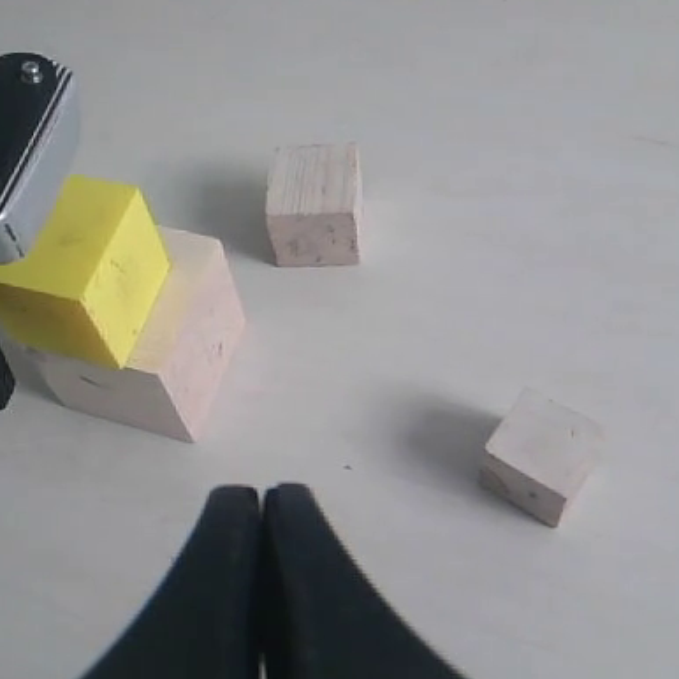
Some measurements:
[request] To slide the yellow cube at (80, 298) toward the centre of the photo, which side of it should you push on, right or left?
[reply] left
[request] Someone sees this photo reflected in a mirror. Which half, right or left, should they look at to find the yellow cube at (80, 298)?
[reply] right
